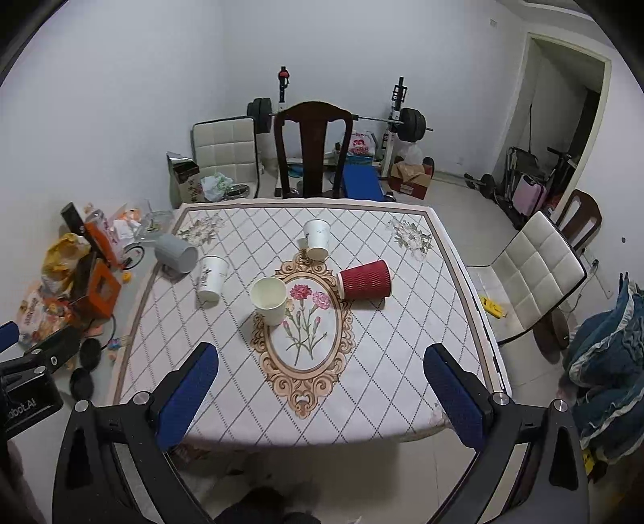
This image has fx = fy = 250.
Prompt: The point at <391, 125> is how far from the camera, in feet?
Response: ~6.3 ft

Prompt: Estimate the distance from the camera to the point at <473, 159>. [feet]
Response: ~7.8 ft

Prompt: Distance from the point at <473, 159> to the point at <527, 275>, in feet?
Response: ~7.5 ft

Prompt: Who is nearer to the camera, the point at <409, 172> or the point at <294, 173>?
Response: the point at <409, 172>

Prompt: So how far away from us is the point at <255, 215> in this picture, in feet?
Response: ~2.5 ft

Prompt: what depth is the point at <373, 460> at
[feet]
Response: ~2.8 ft

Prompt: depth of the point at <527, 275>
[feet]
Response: ~2.8 ft

